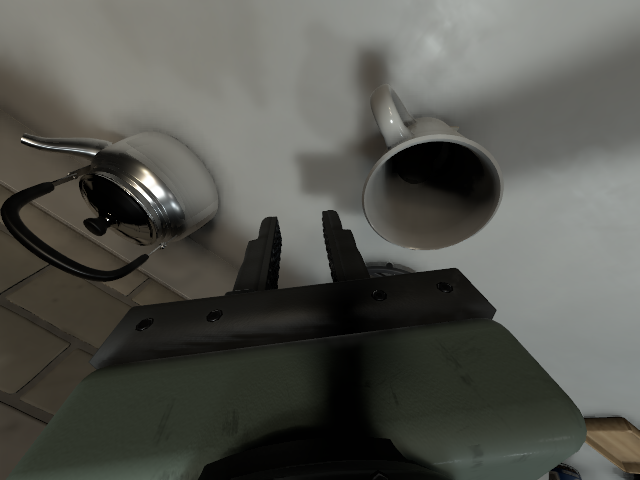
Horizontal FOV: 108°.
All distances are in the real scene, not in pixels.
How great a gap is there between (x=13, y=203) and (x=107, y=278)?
0.110 metres

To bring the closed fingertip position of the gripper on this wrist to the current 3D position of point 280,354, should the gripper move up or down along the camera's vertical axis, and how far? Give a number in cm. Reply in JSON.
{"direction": "down", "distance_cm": 3.8}

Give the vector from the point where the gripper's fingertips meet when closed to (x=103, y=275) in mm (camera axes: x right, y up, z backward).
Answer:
(-228, -49, -95)

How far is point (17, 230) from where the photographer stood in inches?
8.97

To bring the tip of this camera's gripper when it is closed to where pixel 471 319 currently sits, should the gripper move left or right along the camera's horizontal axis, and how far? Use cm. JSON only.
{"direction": "right", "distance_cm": 5.4}

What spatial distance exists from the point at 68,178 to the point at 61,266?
0.114 metres

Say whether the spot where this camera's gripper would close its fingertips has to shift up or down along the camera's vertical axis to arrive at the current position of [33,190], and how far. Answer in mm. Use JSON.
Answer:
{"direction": "up", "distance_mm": 43}

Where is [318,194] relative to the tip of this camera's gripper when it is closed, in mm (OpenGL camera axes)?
(11, 52, -151)

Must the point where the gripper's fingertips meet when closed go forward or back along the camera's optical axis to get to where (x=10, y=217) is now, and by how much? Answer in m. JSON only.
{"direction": "forward", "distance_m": 0.065}

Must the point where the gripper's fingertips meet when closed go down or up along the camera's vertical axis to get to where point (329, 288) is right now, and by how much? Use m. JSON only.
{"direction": "down", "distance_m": 0.026}

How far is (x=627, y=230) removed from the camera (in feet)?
0.768

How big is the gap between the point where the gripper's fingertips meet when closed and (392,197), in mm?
104

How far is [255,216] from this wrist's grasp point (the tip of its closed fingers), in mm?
230

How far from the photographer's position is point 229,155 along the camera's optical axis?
31.8 centimetres

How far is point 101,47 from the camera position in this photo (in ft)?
0.913

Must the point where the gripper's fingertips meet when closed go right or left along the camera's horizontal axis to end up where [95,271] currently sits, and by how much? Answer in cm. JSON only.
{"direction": "left", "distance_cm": 23.4}

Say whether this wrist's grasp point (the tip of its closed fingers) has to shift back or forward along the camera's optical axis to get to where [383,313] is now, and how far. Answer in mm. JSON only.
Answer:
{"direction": "back", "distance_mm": 97}

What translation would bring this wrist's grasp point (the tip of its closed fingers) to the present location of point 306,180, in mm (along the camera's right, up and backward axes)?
(-5, 69, -143)

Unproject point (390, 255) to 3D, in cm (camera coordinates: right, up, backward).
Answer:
(10.4, -2.3, -34.1)
